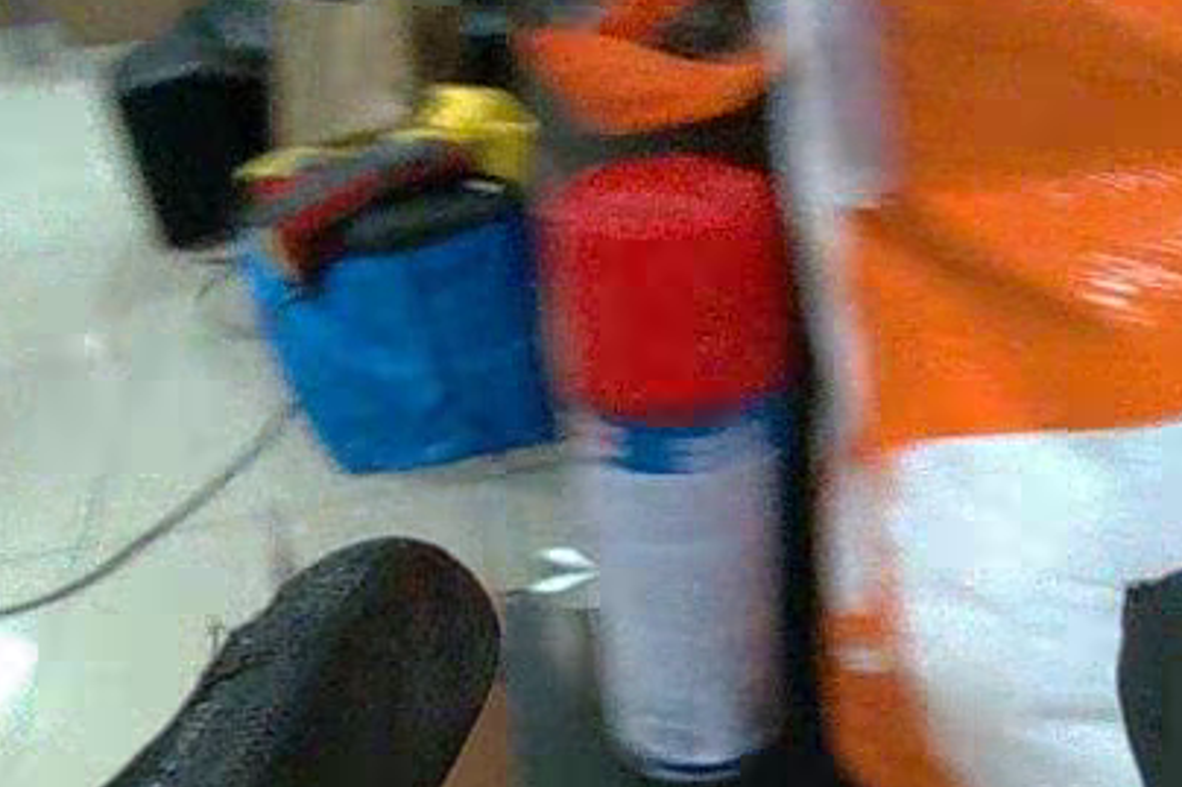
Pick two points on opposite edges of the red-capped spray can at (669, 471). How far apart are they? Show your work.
Real size ≈ 6.2 cm
Opposite edges: (581, 484), (781, 456)
Size in the image = sqrt((781 - 581)^2 + (484 - 456)^2) = 202 px
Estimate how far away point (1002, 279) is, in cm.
23.2
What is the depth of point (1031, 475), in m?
0.239
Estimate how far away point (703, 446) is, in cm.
33.8
